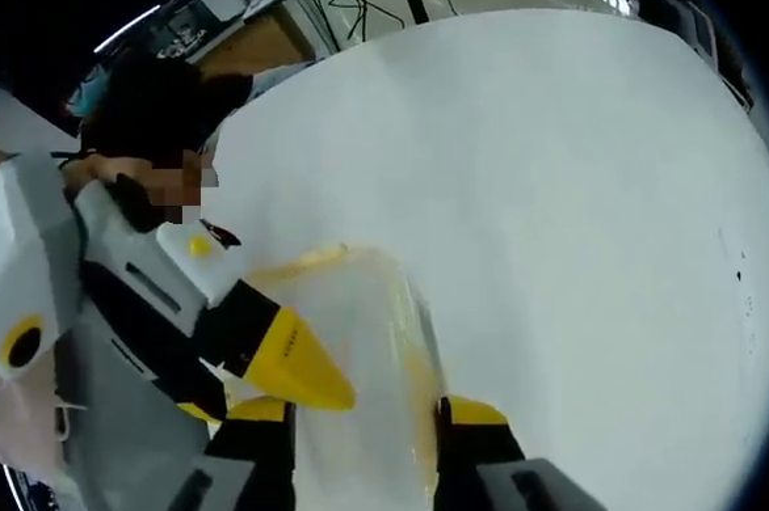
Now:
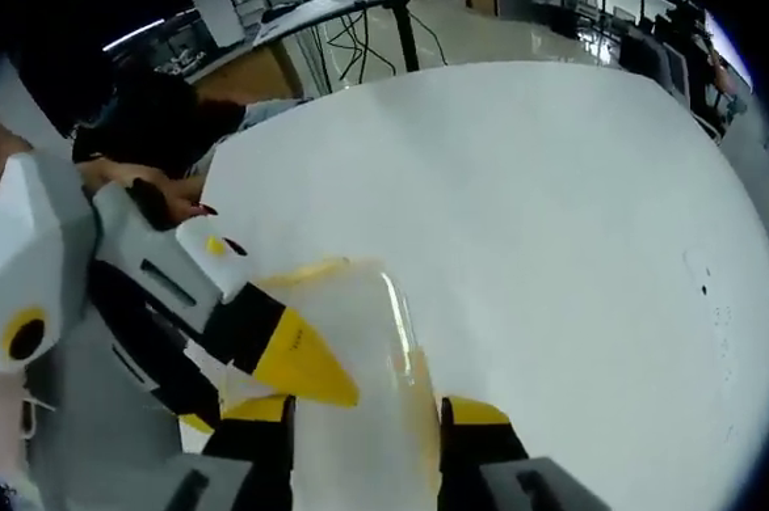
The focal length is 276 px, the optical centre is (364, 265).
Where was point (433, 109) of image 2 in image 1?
[441, 66]
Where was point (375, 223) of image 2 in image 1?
[379, 202]
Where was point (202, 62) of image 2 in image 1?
[204, 39]
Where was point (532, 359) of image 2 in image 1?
[546, 361]
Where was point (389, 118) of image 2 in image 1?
[392, 80]
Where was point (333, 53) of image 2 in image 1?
[340, 11]
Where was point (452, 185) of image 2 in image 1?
[463, 154]
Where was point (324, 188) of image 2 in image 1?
[325, 164]
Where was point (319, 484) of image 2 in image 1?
[326, 475]
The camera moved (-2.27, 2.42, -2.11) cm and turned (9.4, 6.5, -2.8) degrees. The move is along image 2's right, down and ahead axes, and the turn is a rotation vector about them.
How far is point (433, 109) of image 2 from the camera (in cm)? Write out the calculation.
Same point in image 1: (441, 66)
Lens distortion: too large to triangulate
Depth ≈ 32.3 cm
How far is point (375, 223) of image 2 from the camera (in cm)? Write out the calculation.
Same point in image 1: (379, 202)
Lens distortion: small
Without the rotation = (379, 202) rotated by (-9.4, -6.5, 2.8) degrees = (350, 248)
Disparity in x = 350 - 375 = -25 px
Pixels from centre = 350 - 364 = -14 px
Depth = (focal length × move right - pixels from centre × move ahead) / disparity = (276 × (-2.27) - (-14) × (-2.11)) / (-25) = (-626.52 - 29.54) / (-25) = -656.06 / (-25) = 26.2 cm
